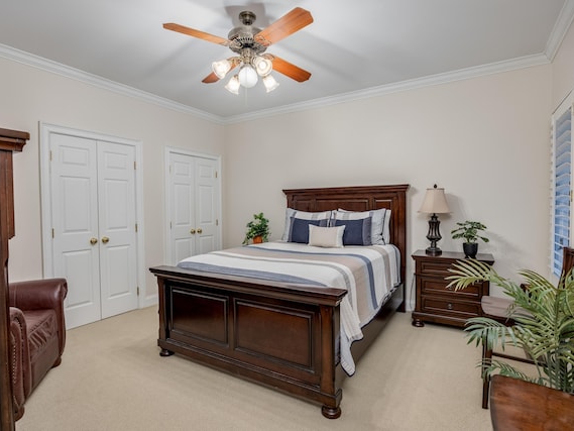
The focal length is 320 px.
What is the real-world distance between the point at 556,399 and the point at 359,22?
8.79ft

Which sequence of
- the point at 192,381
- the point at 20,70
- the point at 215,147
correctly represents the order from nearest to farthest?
the point at 192,381 → the point at 20,70 → the point at 215,147

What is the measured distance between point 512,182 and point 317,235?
2138mm

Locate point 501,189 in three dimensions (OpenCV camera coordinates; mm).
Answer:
(2298, -280, 3454)

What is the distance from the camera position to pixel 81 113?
3.54 metres

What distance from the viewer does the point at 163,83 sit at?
3816mm

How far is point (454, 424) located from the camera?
1.90 m

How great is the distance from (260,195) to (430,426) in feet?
12.5

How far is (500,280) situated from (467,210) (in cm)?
233

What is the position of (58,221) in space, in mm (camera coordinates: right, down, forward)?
(-2361, 63, 3353)

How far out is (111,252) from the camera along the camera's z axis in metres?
3.84

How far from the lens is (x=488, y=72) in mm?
3472

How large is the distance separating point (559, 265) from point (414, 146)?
6.15 feet

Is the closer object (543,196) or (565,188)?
(565,188)

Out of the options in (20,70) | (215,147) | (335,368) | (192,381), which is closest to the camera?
(335,368)

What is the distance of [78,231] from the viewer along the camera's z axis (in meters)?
3.52

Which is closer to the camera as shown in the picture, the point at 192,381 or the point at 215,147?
the point at 192,381

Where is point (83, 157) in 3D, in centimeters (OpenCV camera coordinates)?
(-223, -63, 356)

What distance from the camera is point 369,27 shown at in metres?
2.69

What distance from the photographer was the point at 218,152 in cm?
532

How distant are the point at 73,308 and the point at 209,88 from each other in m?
2.93

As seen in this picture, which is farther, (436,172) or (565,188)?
(436,172)

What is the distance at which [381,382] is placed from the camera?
2356 mm
